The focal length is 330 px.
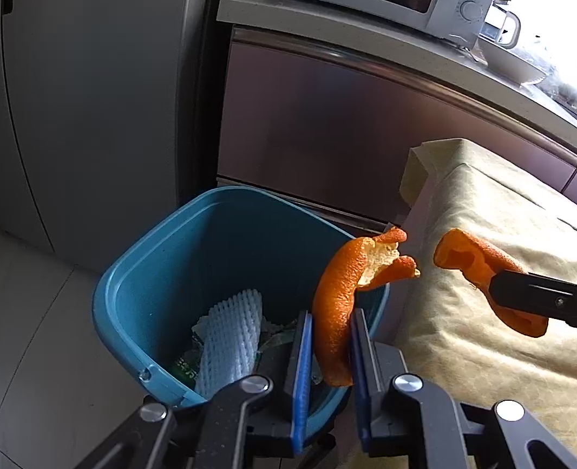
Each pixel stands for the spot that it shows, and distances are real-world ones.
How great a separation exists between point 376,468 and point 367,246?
4.33 inches

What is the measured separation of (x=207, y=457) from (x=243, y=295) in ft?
0.882

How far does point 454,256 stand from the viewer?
0.525 feet

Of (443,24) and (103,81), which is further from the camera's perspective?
(443,24)

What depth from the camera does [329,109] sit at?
55.7cm

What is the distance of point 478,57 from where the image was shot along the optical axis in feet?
2.028

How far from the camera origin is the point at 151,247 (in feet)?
0.857

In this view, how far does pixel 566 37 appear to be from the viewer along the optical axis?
2.491 ft

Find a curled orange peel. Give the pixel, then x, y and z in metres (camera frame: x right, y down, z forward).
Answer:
(342, 287), at (0.020, 0.020, 0.126)

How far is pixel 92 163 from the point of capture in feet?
2.056

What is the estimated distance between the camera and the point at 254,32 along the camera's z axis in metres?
0.490

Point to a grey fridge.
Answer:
[82, 76]

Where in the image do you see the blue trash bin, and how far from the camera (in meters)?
(152, 260), 0.266 meters

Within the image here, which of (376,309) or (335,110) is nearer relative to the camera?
(376,309)

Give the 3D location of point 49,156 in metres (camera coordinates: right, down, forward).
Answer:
(-0.586, -0.186, 0.639)

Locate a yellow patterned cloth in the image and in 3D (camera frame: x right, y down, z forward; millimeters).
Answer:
(515, 222), at (227, -13, 279)

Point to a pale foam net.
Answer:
(234, 336)

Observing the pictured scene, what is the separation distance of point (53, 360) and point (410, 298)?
98.8 cm

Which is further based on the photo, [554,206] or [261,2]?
[261,2]

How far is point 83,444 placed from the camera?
610 millimetres

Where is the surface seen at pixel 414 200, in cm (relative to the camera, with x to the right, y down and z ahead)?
(20.4, -5.7, 51.4)

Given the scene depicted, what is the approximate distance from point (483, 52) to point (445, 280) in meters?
0.638
